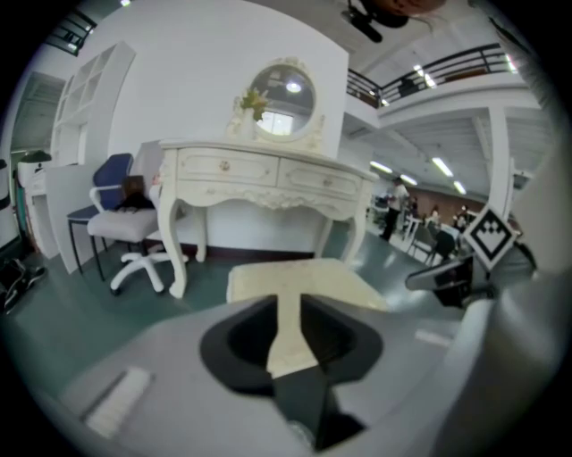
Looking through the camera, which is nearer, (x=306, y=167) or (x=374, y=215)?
(x=306, y=167)

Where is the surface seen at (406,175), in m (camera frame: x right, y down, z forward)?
(5.452, -2.487, 4.668)

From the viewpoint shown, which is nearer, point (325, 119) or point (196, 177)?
point (196, 177)

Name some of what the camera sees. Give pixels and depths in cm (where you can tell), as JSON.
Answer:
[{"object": "dressing table", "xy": [269, 174], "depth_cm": 49.1}, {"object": "stool", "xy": [304, 279]}]

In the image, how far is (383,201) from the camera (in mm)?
5015

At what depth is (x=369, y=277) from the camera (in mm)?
1116

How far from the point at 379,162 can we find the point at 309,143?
5.353m

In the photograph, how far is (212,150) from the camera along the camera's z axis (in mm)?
400

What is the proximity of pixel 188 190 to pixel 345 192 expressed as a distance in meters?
0.635

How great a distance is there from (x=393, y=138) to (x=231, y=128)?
3854 mm

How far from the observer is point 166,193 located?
1.377 feet

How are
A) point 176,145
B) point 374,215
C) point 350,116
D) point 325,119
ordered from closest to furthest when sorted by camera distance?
1. point 176,145
2. point 325,119
3. point 350,116
4. point 374,215

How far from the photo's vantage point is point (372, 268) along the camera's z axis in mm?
1275

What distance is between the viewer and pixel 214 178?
1.435 ft

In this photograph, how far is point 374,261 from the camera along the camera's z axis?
142.3 centimetres

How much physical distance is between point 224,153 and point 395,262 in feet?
6.855

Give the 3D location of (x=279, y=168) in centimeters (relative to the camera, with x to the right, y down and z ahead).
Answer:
(-2.6, -23.8, 48.9)

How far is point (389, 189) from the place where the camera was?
5.012m
